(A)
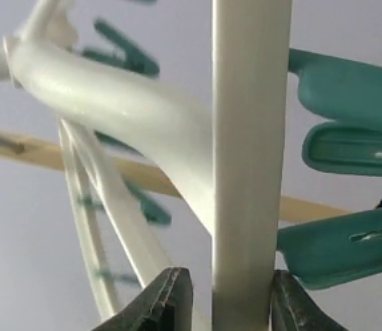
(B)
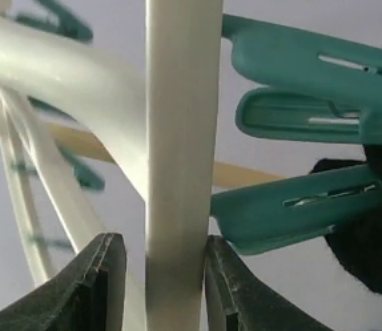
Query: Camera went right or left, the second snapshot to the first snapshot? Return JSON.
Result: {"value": "left"}
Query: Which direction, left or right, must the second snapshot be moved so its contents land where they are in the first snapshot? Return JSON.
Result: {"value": "right"}
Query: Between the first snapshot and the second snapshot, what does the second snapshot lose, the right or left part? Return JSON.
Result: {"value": "left"}
